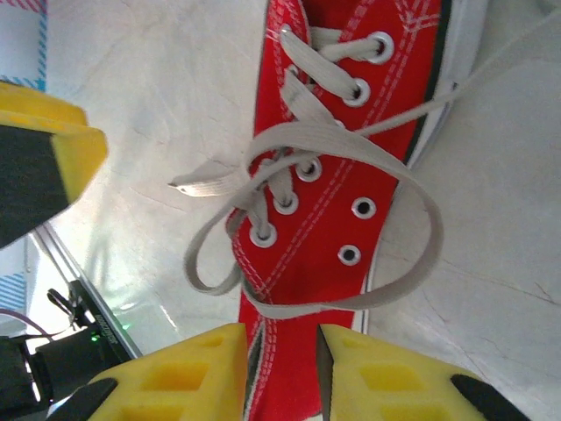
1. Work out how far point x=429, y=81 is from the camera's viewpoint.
11.2 centimetres
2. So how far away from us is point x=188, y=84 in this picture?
24.5 centimetres
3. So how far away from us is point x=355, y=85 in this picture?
11.9 centimetres
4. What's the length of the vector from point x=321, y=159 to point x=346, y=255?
3.8 centimetres
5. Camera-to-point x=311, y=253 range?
13.3 centimetres
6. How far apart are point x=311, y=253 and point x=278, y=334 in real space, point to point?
3.5 centimetres
